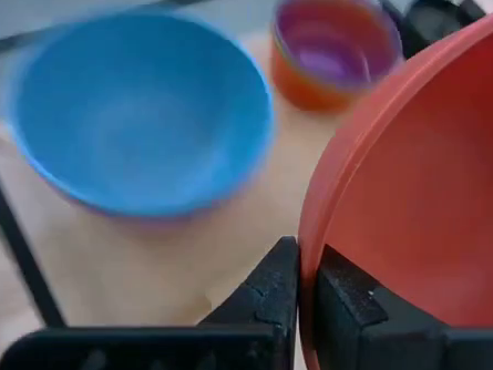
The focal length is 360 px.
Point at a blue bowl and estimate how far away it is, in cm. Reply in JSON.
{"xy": [140, 103], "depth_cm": 26.8}
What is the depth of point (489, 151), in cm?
13.1
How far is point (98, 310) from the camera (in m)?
0.245
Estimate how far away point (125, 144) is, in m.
0.262
